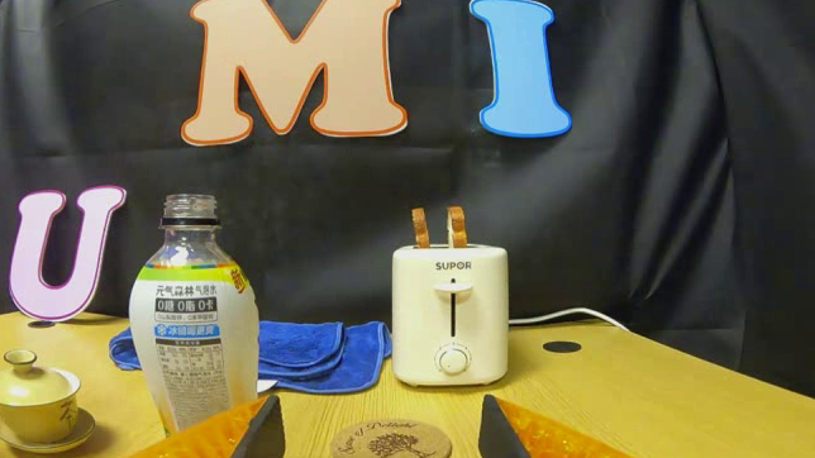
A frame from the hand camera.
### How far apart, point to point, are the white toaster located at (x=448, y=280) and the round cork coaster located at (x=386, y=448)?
19.8 cm

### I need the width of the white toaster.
12.2 cm

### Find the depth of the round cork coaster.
27.8 cm

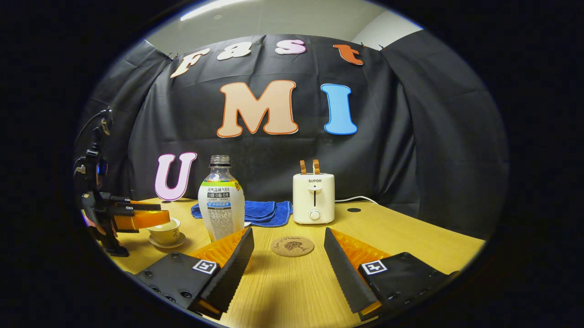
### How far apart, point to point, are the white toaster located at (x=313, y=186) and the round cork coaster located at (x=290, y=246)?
19.8 cm

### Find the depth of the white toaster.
40.6 cm

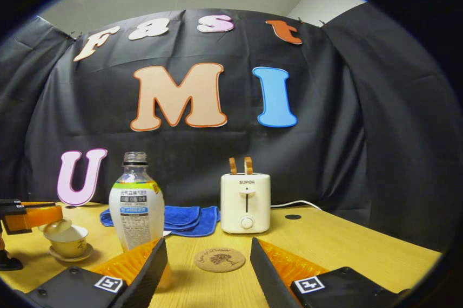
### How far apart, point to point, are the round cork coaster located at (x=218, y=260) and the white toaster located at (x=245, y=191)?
19.0 cm

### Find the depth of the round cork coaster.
27.8 cm

